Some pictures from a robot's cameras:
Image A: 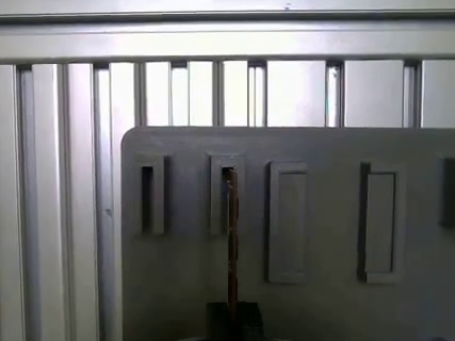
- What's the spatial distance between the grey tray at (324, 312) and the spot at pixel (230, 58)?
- Around 13.8 centimetres.
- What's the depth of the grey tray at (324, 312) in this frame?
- Around 21.4 centimetres.
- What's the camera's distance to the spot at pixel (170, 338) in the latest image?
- Around 21.0 centimetres.
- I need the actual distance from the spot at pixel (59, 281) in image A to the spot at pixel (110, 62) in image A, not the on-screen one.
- Around 11.7 centimetres.
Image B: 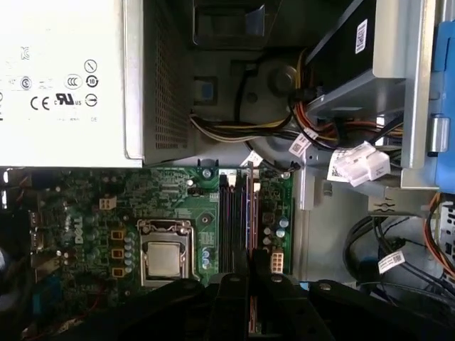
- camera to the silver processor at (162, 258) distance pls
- Around 26.3 centimetres.
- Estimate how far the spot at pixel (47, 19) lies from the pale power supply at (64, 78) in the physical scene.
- Around 2.4 centimetres.
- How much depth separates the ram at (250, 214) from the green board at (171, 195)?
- Around 6.4 centimetres.
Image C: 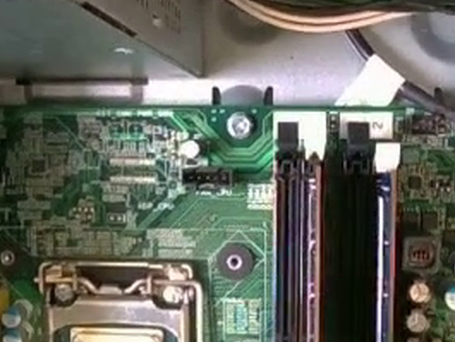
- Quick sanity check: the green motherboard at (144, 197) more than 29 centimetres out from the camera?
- No.
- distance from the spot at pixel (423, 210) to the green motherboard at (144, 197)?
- Around 8.9 centimetres.
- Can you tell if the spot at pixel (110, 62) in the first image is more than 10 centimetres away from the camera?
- Yes.
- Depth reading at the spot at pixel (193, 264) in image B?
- Around 26.6 centimetres.
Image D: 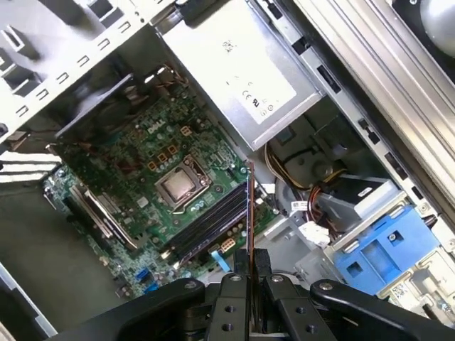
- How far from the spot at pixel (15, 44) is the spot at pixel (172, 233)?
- Around 33.3 centimetres.
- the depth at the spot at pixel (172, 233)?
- Around 39.4 centimetres.
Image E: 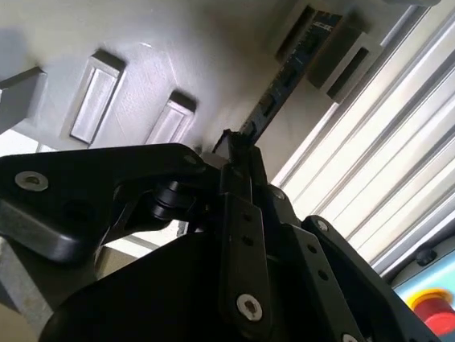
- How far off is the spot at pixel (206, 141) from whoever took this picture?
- Around 20.9 centimetres.
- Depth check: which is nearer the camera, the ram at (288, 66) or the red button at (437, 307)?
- The ram.
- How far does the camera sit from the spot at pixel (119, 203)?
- Around 9.0 centimetres.
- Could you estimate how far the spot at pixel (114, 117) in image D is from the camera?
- Around 30.0 centimetres.
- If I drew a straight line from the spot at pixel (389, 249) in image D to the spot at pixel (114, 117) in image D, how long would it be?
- Around 29.3 centimetres.
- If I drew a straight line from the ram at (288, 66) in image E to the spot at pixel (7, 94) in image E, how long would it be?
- Around 14.0 centimetres.
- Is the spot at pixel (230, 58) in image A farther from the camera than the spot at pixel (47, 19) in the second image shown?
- Yes.
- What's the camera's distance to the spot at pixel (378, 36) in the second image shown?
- Around 10.9 centimetres.
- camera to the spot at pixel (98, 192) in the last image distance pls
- Around 7.8 centimetres.
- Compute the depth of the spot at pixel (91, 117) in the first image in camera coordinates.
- Around 21.3 centimetres.
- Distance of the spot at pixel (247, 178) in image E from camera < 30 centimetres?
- Yes.
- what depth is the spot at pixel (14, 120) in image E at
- Around 18.0 centimetres.
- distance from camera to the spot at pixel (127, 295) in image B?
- Around 27.3 centimetres.
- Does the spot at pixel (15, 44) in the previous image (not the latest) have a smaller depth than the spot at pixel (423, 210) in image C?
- No.
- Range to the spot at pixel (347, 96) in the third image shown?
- Around 21.7 centimetres.
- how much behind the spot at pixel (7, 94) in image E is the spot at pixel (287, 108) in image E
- Around 4.2 centimetres.
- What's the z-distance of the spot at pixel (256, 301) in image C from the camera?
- Around 21.8 centimetres.
